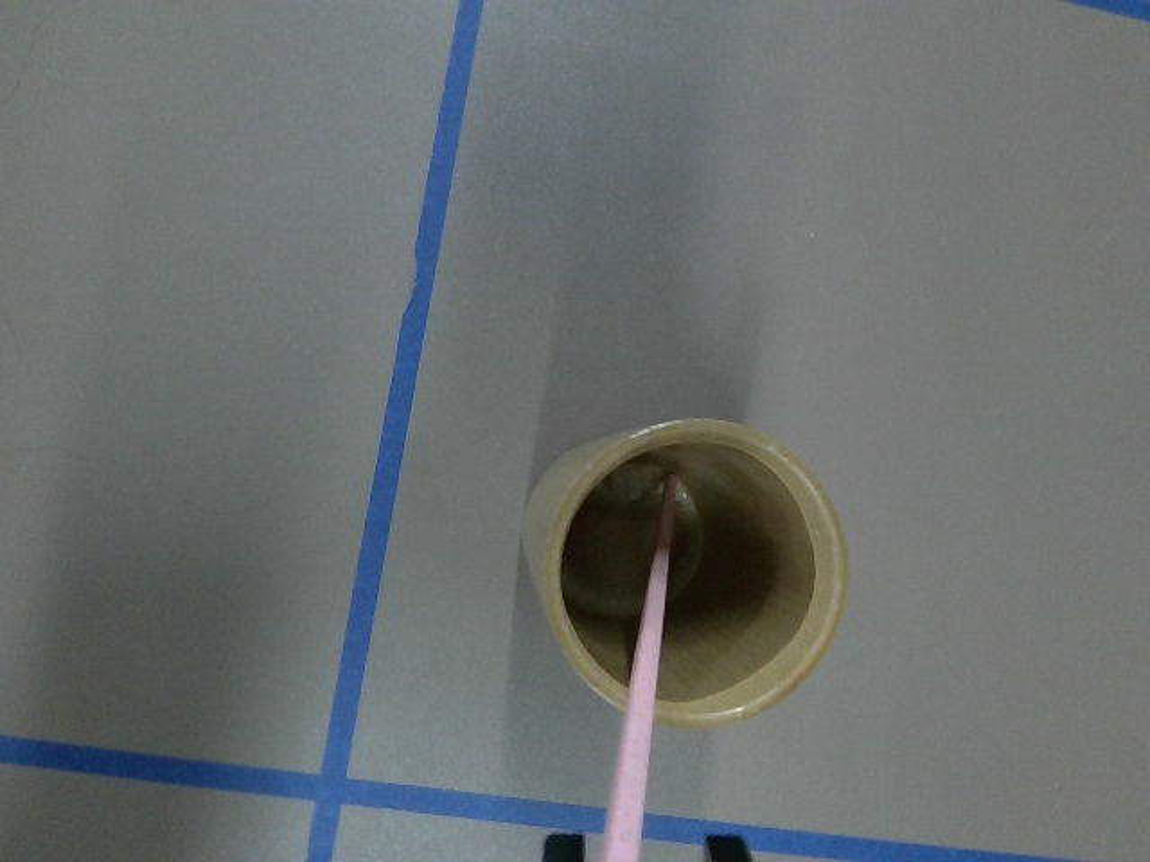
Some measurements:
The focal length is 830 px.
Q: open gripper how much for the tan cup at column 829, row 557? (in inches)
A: Somewhere near 3.2 in.
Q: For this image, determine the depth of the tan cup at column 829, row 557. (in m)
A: Estimated at 0.225 m.
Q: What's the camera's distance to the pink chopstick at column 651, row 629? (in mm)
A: Close to 234 mm.
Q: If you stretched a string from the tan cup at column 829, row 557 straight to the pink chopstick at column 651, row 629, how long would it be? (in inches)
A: 2.1 in or so.
